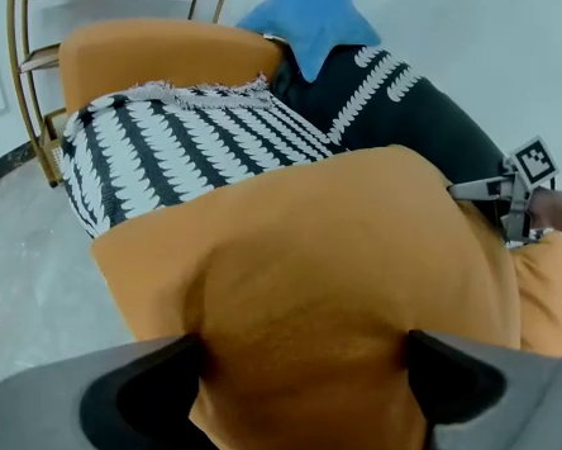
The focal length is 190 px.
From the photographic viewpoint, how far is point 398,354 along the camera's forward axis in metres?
0.086

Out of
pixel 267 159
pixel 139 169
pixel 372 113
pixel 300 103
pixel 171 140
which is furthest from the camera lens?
pixel 300 103

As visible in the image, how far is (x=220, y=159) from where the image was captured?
0.896 ft

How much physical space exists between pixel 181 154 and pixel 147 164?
49 millimetres

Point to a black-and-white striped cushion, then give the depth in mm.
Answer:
(181, 138), 268 mm

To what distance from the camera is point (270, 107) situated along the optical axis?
0.479 meters

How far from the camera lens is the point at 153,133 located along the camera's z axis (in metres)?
0.254

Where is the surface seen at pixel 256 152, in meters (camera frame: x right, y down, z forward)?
(-0.042, -0.120, 0.313)

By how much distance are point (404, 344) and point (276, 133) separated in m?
0.412

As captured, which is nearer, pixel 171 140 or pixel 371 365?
pixel 371 365

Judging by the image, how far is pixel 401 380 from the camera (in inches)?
3.15

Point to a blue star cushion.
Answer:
(309, 19)

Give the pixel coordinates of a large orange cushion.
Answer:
(319, 265)

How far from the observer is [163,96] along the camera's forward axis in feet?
0.990

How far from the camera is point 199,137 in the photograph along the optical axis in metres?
0.284

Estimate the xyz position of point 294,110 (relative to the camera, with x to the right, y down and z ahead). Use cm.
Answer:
(3.2, -34.2, 53.4)

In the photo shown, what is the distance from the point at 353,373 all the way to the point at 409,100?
574 millimetres

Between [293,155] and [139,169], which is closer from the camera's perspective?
[139,169]

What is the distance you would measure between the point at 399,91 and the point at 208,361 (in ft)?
2.028

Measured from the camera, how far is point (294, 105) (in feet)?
1.734
